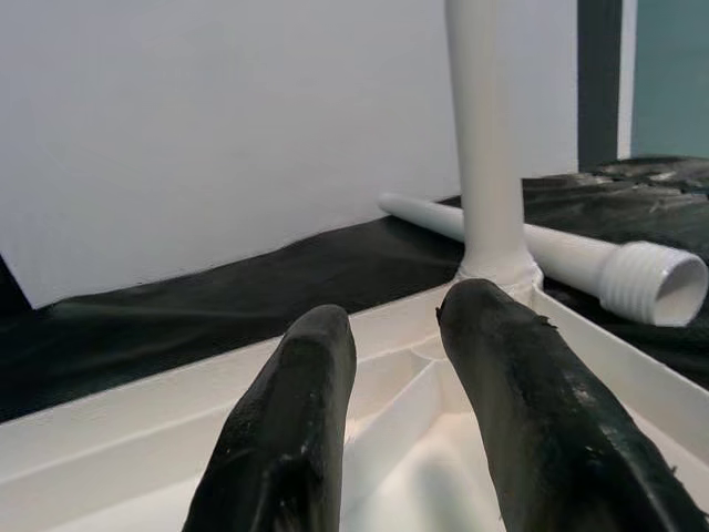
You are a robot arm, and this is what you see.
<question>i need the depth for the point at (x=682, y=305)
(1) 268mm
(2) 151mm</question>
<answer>1</answer>
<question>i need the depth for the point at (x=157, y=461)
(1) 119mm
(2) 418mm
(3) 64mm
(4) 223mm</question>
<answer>4</answer>
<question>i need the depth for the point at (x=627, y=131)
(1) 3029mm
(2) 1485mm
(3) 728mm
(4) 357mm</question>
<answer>3</answer>
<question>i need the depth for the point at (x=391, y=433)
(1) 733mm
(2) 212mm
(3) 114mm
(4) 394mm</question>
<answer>2</answer>
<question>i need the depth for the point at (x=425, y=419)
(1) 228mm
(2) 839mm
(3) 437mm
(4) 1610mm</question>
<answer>1</answer>
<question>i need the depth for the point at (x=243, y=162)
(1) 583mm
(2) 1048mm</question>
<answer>1</answer>
